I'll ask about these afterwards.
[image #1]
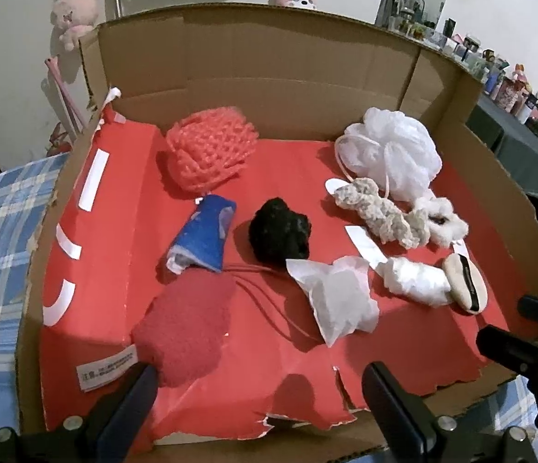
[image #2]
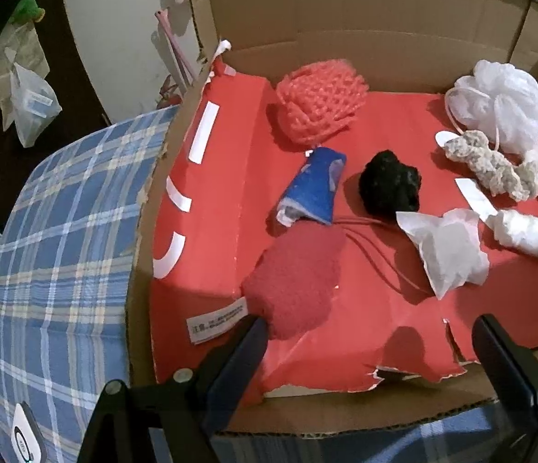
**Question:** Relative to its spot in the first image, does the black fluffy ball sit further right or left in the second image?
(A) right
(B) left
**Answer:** (A)

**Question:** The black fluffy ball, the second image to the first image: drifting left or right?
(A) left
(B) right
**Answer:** (A)

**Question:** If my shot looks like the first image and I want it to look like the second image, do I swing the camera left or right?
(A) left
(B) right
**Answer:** (A)

